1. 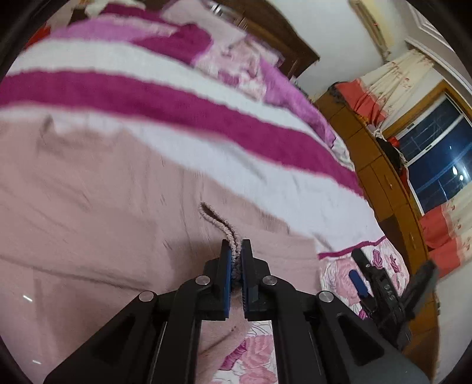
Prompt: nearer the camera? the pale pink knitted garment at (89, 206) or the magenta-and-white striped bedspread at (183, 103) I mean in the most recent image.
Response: The pale pink knitted garment is nearer.

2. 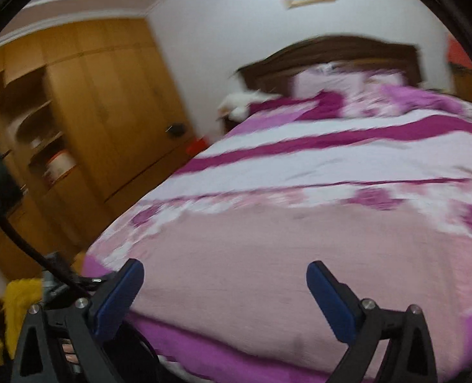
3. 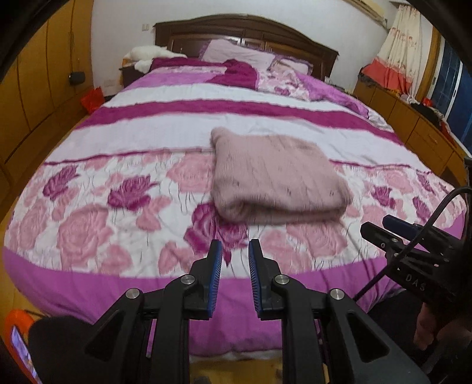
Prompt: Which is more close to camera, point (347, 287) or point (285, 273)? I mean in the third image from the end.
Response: Point (285, 273) is in front.

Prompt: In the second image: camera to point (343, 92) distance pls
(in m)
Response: Somewhere near 1.145 meters.

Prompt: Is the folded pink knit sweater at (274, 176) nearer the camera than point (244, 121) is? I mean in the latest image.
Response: yes

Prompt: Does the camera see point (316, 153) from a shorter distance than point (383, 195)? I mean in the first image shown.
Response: yes

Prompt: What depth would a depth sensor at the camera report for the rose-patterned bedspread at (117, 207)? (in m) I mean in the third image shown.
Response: 0.251 meters or so.

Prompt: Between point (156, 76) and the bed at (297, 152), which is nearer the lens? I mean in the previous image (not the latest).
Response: The bed at (297, 152), I think.

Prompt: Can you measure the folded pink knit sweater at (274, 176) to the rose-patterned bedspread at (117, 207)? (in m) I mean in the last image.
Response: ~0.255 meters

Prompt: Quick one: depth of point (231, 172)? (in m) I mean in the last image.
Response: 0.250 meters.

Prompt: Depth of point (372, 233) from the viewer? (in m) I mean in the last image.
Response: Looks like 0.143 meters.

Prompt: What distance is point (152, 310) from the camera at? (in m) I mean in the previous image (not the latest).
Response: 0.223 meters or so.

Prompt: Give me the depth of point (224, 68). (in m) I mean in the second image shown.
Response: It's about 1.991 meters away.

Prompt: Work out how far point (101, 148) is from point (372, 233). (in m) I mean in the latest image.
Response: Looks like 0.551 meters.

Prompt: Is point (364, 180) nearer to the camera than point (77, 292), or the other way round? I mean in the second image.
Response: Point (77, 292) is in front.

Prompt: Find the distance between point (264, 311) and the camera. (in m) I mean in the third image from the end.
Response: Approximately 0.066 meters.

